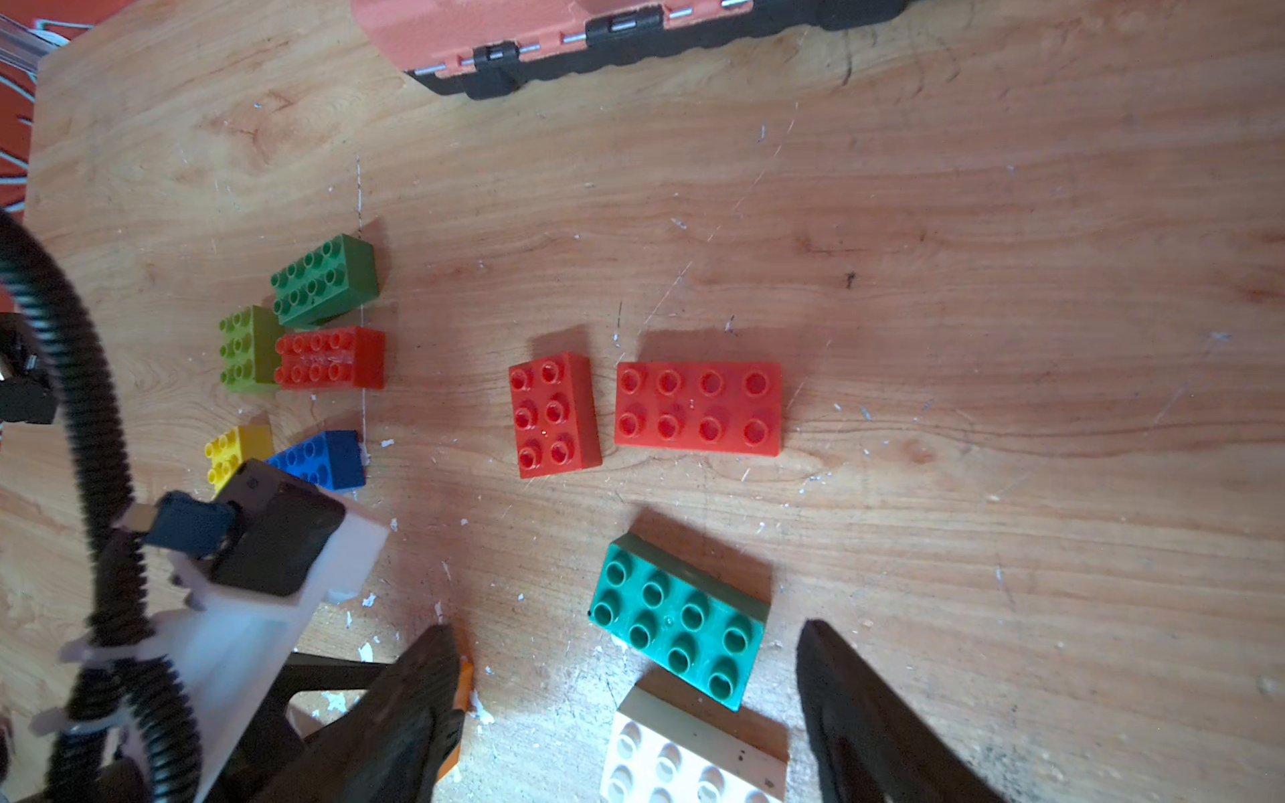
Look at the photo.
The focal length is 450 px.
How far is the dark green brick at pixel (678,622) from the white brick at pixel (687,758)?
Looks like 0.044m.
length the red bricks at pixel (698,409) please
0.063m end to end.
